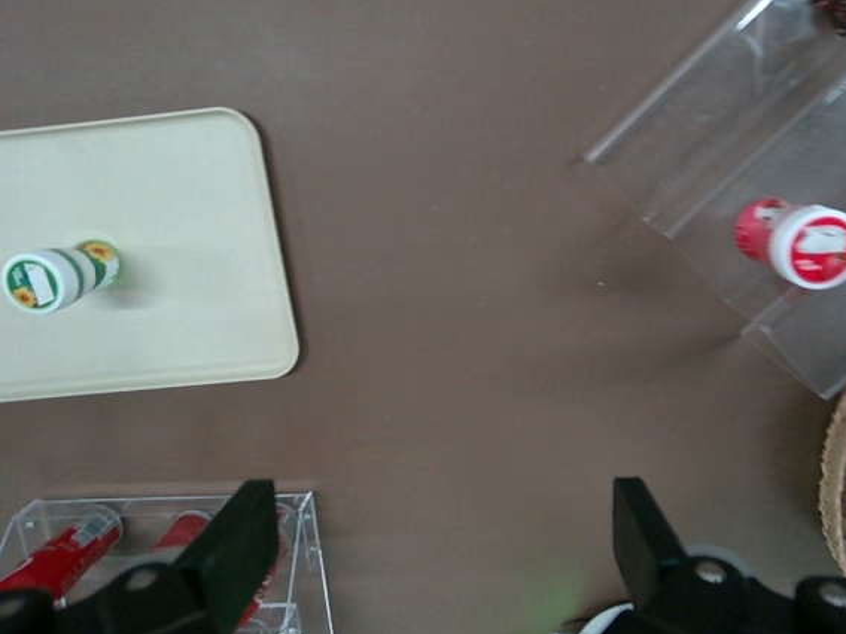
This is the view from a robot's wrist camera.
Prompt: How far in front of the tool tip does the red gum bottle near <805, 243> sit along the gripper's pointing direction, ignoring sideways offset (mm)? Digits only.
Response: 227

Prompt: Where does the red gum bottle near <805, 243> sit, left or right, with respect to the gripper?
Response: right

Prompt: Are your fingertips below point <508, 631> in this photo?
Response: no

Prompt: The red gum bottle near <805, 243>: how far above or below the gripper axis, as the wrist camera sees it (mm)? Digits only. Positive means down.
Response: -52

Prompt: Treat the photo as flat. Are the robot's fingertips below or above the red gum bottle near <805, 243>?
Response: below

